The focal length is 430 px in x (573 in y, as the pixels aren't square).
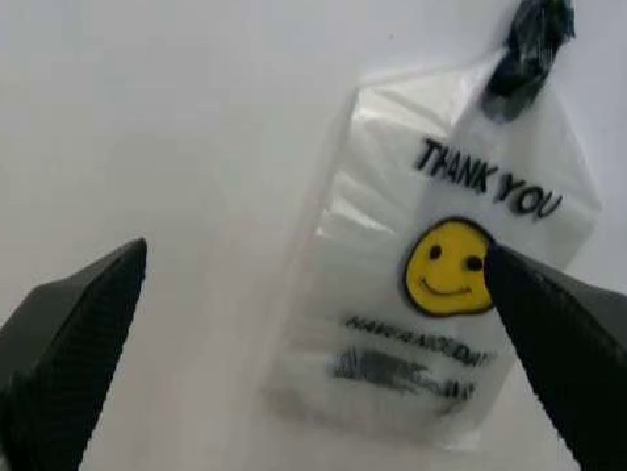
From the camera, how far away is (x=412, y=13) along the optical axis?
0.397m

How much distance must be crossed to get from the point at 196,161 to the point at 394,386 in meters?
0.303

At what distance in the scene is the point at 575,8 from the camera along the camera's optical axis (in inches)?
16.87

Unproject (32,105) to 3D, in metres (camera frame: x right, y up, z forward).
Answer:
(-0.246, 0.085, 0.355)

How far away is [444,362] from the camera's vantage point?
0.517m

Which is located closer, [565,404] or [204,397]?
[565,404]

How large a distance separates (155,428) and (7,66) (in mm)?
327

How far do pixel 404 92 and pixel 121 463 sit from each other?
45.7cm

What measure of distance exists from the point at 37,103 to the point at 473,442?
0.595m

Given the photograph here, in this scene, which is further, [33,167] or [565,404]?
[33,167]

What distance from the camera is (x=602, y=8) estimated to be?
1.425 ft

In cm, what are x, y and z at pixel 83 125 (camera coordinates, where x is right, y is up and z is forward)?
(-20.7, 7.4, 36.9)

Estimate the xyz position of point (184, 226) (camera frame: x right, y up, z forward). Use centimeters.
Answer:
(-12.9, 0.6, 41.9)

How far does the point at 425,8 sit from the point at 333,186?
14.4 centimetres

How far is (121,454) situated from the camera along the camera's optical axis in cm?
50.0

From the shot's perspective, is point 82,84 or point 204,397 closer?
point 82,84

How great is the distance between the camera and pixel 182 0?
354 mm

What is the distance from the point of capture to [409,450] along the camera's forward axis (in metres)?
0.584

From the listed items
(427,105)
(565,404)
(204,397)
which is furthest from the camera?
(204,397)

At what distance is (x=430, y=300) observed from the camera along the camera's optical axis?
480mm

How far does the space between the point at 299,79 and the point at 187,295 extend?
0.662ft

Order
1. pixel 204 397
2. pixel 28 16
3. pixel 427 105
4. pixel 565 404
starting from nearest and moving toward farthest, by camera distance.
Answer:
pixel 565 404 < pixel 28 16 < pixel 427 105 < pixel 204 397

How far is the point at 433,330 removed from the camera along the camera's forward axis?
0.497 meters
